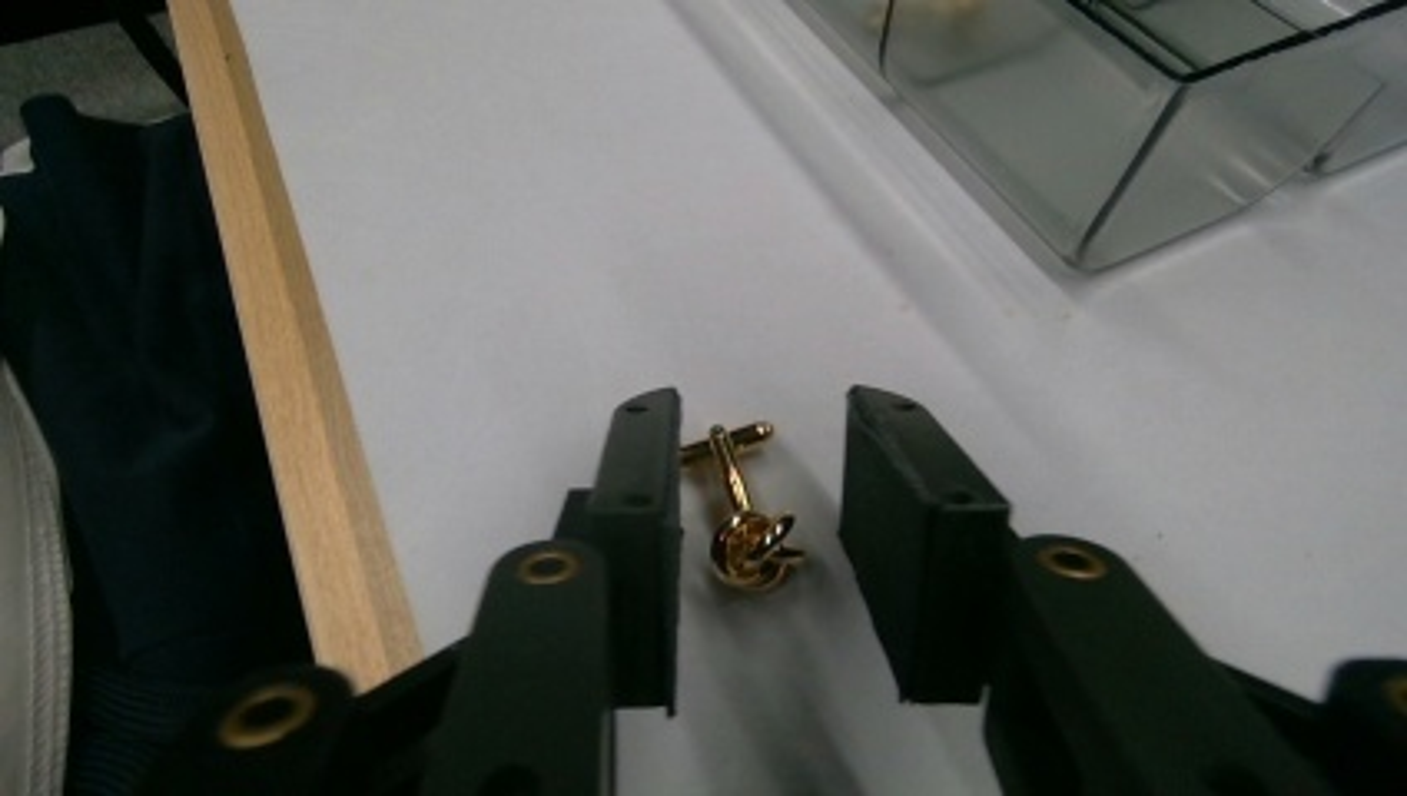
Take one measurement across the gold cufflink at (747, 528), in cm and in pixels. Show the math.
Actual size ≈ 2.6 cm
Opposite edges: (722, 427), (763, 588)
Size in the image = √((763 - 722)² + (588 - 427)²) = 166 px
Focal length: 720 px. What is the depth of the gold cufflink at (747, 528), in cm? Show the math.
Distance = focal length × actual size / size in the image = 720 × 2.6 / 166 = 11.3 cm
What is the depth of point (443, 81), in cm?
16.8
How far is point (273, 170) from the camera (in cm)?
15.3
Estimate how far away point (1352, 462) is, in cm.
11.6
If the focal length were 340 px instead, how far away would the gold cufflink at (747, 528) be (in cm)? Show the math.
Distance = focal length × actual size / size in the image = 340 × 2.6 / 166 = 5.3 cm
